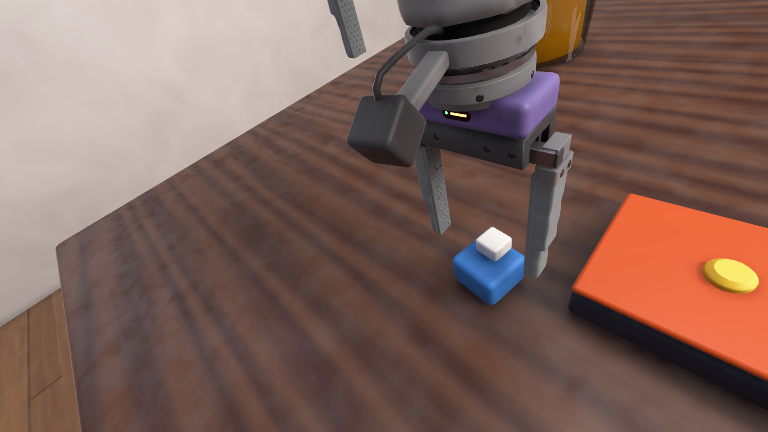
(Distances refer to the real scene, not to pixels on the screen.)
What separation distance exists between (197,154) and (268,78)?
2.274 feet

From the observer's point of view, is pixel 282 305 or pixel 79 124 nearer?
pixel 282 305

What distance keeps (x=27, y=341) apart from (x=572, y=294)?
232.0cm

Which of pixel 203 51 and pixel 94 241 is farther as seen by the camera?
pixel 203 51

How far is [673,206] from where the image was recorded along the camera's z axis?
282mm

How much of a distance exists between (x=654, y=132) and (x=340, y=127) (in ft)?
1.656

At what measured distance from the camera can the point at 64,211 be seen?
5.503ft

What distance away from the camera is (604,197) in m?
0.357

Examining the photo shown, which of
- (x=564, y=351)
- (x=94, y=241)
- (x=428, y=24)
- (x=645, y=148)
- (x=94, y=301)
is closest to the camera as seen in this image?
(x=428, y=24)

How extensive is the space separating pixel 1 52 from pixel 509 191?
2.138 metres

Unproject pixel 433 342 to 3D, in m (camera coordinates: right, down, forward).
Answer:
(0.045, 0.114, 0.288)

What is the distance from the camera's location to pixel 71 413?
1.187 meters

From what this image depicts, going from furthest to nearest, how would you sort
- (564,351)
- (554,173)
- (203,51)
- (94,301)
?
(203,51)
(94,301)
(564,351)
(554,173)

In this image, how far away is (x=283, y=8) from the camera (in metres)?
2.086

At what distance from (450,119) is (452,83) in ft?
0.103

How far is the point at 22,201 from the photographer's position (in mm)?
1556

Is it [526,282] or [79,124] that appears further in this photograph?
[79,124]

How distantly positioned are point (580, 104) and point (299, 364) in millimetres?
538

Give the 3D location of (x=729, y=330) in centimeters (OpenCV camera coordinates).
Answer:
(22.4, 7.4, 20.6)

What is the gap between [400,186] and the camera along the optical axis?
18.20 inches

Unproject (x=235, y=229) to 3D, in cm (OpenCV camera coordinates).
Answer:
(-22.7, 2.1, 48.6)

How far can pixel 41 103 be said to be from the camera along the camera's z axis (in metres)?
1.489

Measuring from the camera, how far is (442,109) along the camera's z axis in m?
0.177
